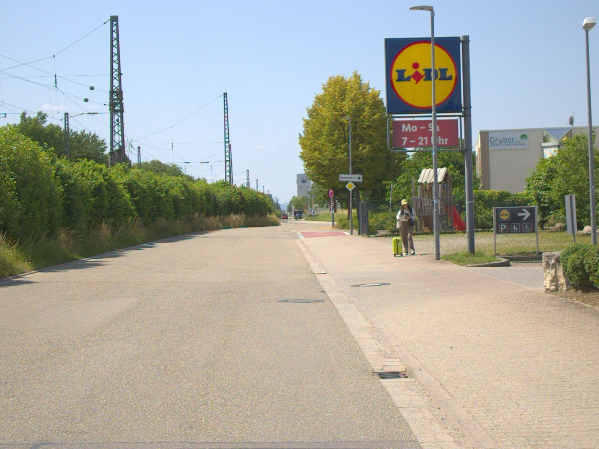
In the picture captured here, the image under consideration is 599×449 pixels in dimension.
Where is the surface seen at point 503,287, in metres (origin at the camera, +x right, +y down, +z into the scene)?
(3.73, 1.16, 23.58)

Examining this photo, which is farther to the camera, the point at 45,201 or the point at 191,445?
the point at 45,201

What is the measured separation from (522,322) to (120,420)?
8337mm

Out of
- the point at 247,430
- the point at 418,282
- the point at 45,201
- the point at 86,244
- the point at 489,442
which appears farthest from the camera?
the point at 86,244

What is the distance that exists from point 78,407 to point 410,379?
11.0 ft

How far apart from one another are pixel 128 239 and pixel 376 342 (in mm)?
36150

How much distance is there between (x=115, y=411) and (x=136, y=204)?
48.2 metres

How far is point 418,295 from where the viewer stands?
74.9ft

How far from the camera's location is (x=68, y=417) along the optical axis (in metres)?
9.81

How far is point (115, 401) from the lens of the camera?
10.7 m

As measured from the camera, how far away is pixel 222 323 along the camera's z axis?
18237 millimetres

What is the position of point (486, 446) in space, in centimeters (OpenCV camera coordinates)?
(123, 145, 845)

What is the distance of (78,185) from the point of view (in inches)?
1653

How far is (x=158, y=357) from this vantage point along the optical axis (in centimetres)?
1397

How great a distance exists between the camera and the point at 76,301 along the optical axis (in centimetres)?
2274

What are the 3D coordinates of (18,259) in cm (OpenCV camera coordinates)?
(-663, 82, 3018)

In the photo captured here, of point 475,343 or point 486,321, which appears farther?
point 486,321

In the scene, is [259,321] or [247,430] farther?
[259,321]

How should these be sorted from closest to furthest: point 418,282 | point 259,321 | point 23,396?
point 23,396 < point 259,321 < point 418,282

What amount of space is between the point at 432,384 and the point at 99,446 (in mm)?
3838

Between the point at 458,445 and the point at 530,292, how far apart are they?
44.9 ft

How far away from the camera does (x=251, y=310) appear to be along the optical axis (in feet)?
67.6

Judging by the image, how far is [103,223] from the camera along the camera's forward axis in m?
49.9
